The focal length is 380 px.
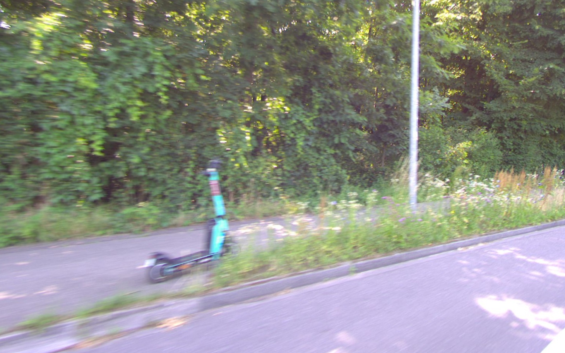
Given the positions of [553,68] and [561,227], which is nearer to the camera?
[561,227]

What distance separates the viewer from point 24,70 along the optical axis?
6289 millimetres

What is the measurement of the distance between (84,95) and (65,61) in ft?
2.07

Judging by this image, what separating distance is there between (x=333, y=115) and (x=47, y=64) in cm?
652

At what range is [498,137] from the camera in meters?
15.5

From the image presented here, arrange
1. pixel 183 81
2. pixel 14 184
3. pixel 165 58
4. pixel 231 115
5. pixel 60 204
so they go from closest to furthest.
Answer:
pixel 14 184 → pixel 60 204 → pixel 165 58 → pixel 183 81 → pixel 231 115

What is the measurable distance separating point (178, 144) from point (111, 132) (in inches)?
52.3

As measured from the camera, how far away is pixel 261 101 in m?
9.48

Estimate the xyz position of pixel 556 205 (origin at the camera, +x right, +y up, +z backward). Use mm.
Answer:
(6141, -615, -8649)

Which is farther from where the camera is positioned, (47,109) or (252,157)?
(252,157)

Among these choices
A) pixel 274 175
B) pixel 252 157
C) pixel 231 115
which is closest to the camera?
pixel 231 115

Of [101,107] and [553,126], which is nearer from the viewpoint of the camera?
[101,107]

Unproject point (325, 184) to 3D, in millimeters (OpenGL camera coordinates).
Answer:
(1159, -212, -10434)

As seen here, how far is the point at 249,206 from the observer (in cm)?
896

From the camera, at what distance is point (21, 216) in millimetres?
6243

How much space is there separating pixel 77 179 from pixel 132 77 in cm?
202

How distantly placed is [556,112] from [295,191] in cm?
1362

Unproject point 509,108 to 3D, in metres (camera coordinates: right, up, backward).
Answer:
(9.51, 2.71, -15.90)

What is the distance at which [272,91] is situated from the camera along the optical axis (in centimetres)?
910

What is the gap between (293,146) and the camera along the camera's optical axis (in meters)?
10.0

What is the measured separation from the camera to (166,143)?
8085mm

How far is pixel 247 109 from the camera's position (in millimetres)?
8904

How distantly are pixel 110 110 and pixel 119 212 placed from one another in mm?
1728
